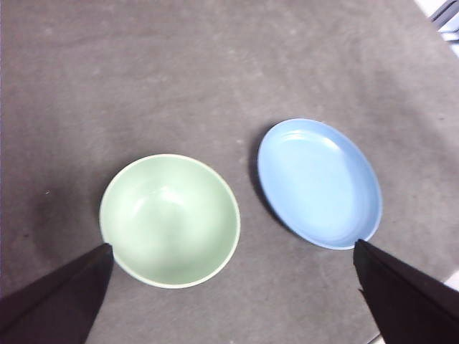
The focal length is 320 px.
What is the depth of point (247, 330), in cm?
35.2
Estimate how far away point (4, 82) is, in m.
0.371
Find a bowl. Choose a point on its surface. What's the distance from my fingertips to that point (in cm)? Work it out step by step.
Where the fingertips would meet: pixel (237, 250), depth ≈ 12.3 cm
Bowl: pixel (171, 218), depth ≈ 37.5 cm
Ahead = object depth - fingertip depth = 37.5 - 12.3 = 25.2 cm
Right of the fingertips ≈ -7.5 cm
Down from the fingertips ≈ 2.3 cm
Total distance = √(ahead² + right² + down²) = √(25.2² + (-7.5)² + 2.3²) = 26.4 cm
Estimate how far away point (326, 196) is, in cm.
47.6
